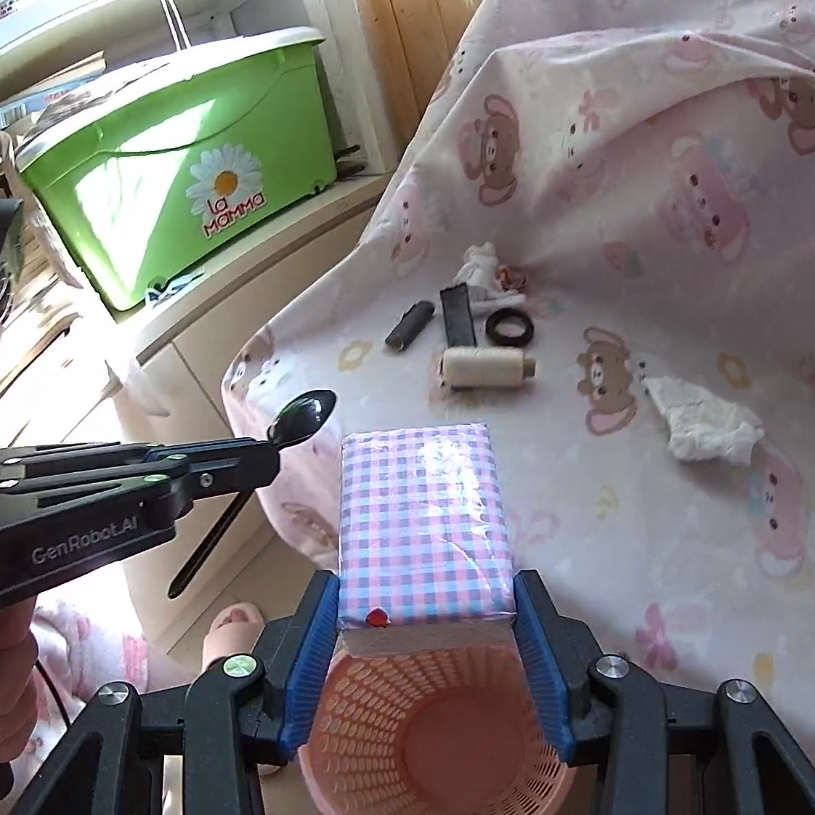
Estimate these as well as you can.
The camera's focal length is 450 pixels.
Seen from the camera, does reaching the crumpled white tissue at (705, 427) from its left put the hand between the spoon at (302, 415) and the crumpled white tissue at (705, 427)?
yes
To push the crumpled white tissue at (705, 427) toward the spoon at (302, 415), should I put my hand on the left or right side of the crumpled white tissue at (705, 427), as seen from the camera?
right
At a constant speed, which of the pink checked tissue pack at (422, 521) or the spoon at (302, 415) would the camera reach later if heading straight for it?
the spoon
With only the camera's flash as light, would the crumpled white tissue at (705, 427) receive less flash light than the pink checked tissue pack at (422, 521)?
yes
